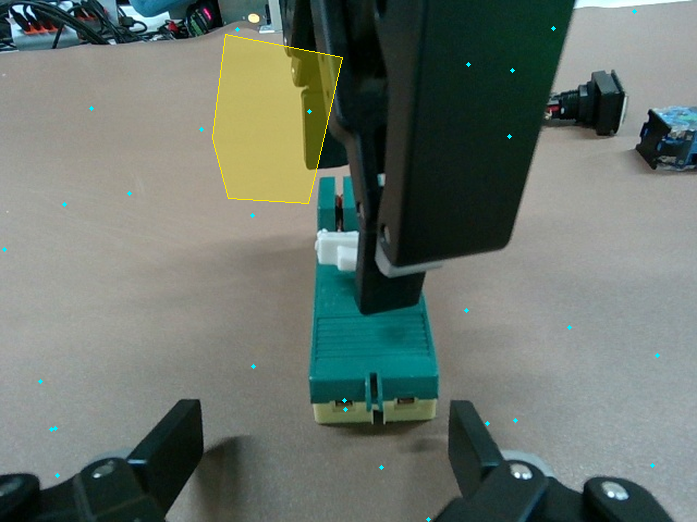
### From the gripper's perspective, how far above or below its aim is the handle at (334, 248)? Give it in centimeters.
6.9 cm up.

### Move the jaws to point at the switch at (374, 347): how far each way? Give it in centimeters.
1.8 cm right and 3.6 cm up.

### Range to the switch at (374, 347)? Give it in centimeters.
14.6 cm.

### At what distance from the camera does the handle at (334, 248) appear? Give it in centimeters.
15.5 cm.

